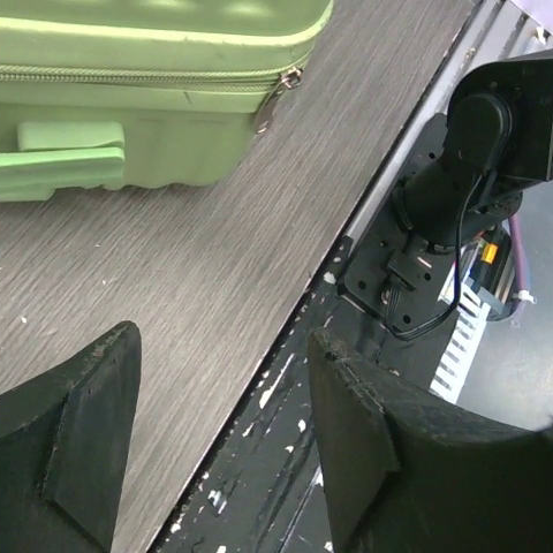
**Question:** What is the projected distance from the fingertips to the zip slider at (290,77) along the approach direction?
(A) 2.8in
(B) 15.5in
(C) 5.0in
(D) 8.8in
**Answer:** C

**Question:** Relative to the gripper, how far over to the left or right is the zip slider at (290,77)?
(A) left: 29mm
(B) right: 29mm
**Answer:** B

